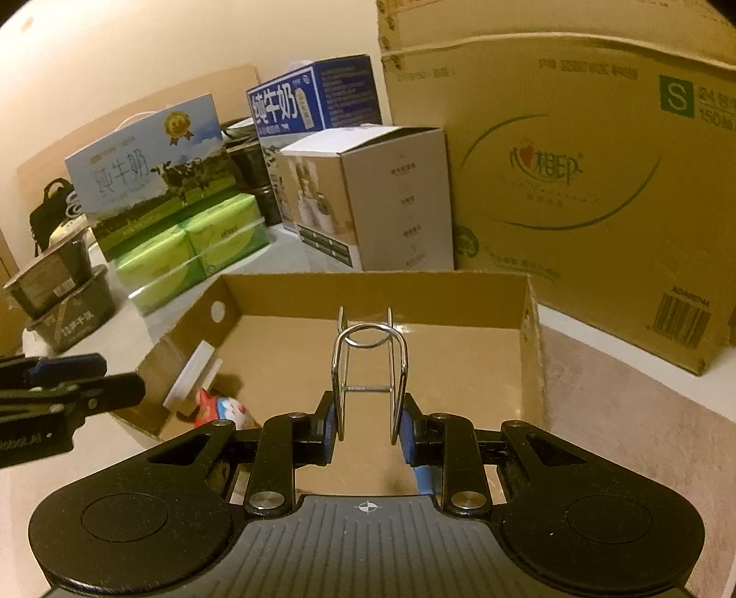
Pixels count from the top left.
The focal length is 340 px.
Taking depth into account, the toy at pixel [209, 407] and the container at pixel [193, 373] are 7 cm apart.
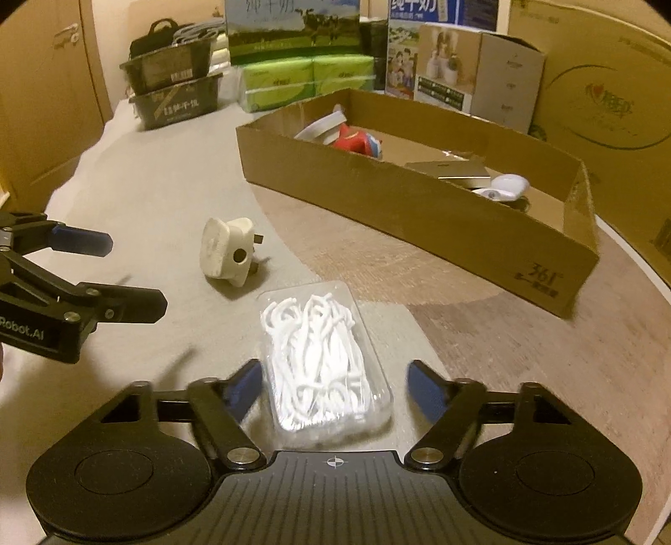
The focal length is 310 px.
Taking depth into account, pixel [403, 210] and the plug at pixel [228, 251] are 13 cm apart.
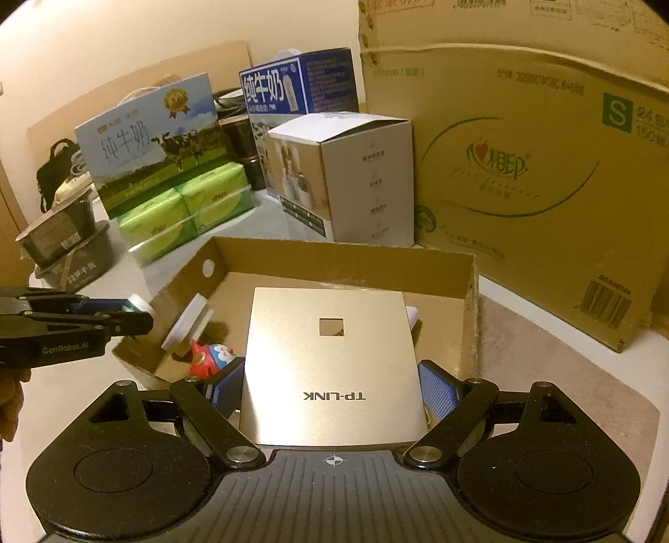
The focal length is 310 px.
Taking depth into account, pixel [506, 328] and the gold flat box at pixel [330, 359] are 26 cm apart.
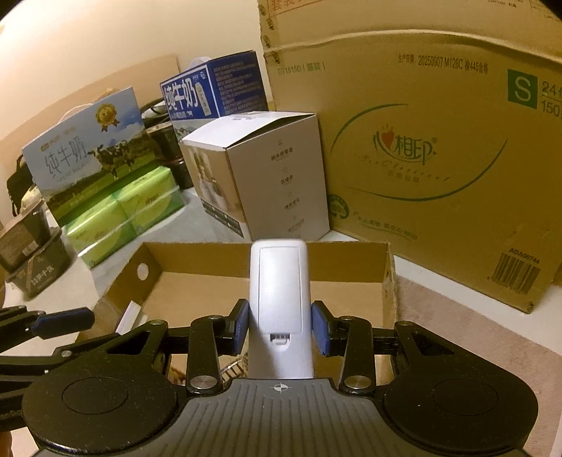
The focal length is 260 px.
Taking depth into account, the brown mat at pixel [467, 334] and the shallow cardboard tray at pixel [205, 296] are 33 cm apart.
